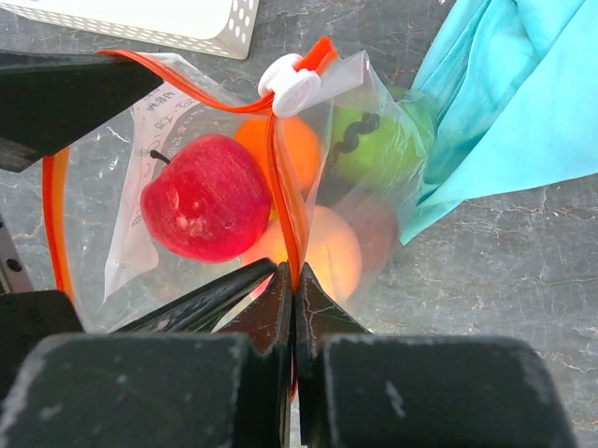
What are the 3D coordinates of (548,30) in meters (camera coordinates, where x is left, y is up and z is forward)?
(-0.181, 0.141, 0.261)

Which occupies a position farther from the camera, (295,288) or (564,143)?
(564,143)

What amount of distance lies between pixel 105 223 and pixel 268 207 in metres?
0.27

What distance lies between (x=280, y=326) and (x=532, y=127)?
287mm

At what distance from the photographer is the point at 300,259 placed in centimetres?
12.6

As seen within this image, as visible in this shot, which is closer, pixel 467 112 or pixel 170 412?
pixel 170 412

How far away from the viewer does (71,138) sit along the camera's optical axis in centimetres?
14.8

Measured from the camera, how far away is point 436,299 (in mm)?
338

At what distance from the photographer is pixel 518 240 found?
0.32m

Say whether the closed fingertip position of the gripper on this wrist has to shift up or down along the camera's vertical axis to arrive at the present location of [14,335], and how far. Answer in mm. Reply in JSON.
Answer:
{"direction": "down", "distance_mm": 18}

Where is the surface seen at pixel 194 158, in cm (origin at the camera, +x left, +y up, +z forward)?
(6.1, 3.9, 21.4)

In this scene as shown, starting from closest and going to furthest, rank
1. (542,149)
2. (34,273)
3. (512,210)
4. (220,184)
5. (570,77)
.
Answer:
1. (220,184)
2. (570,77)
3. (542,149)
4. (512,210)
5. (34,273)

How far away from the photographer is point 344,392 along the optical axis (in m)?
0.03

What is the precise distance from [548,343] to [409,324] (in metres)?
0.12

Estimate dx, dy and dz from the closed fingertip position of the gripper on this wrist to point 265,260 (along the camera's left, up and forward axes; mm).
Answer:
(10, 5, -24)

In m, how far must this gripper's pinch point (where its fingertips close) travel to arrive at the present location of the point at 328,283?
0.09

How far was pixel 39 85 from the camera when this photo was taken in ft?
0.39

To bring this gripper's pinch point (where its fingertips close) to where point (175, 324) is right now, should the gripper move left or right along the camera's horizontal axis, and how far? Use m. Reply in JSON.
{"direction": "left", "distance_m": 0.033}

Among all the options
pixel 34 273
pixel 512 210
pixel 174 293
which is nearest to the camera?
pixel 512 210

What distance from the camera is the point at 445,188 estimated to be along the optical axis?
0.30m

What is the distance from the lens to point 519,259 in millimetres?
317

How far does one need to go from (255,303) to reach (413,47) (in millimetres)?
301

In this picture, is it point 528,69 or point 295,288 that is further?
point 528,69

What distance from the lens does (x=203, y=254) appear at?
21.7 centimetres

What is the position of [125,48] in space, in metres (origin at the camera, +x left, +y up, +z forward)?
(0.182, 0.186, 0.380)

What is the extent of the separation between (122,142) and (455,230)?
352mm

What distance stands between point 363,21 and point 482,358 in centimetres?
35.2
